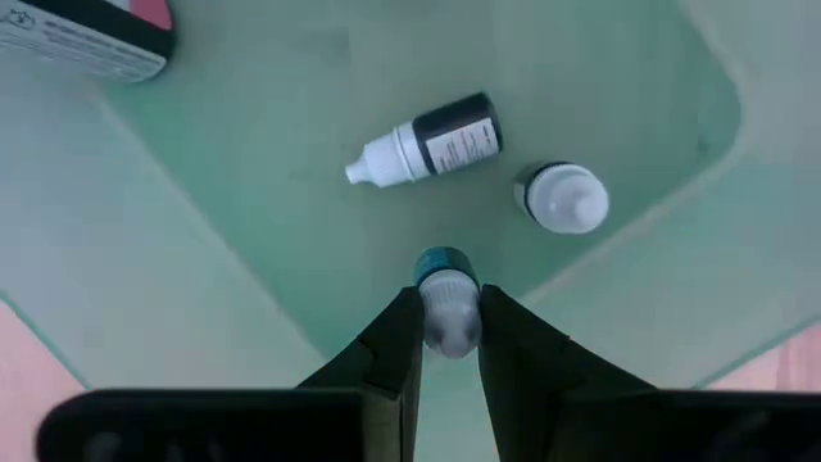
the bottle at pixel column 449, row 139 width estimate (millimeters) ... 18
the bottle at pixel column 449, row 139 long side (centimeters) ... 5.1
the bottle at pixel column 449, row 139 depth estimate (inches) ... 4.9
